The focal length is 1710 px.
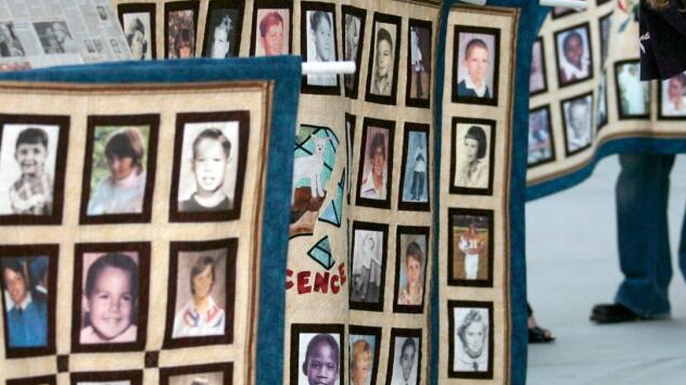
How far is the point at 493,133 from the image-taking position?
478 cm

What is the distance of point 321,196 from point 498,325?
1.02 meters

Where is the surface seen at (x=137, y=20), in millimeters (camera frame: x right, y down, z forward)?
(-502, -421, 4145)

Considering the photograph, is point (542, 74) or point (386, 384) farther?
point (542, 74)

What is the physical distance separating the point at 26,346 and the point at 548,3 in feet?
7.25

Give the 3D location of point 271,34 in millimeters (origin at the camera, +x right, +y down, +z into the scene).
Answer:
(-171, -382, 4106)

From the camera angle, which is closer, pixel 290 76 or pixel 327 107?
pixel 290 76

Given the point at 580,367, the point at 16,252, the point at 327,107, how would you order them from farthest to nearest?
1. the point at 580,367
2. the point at 327,107
3. the point at 16,252

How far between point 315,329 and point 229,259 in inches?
33.7

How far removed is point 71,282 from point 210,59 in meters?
0.49

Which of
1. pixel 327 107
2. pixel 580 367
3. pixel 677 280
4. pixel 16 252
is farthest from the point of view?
pixel 677 280

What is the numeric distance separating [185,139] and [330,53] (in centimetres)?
96

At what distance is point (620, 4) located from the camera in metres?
6.76

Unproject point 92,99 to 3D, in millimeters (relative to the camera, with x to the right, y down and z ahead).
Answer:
(-461, -172, 3130)

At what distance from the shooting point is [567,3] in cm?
481

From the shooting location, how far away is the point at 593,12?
688cm

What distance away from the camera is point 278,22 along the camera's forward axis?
4.10m

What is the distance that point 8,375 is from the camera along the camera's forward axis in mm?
3136

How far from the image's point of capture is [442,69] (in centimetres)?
447

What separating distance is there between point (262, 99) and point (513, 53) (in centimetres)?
159

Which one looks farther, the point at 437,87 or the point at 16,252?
the point at 437,87

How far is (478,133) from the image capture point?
476cm

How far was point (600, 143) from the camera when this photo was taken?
22.6 feet
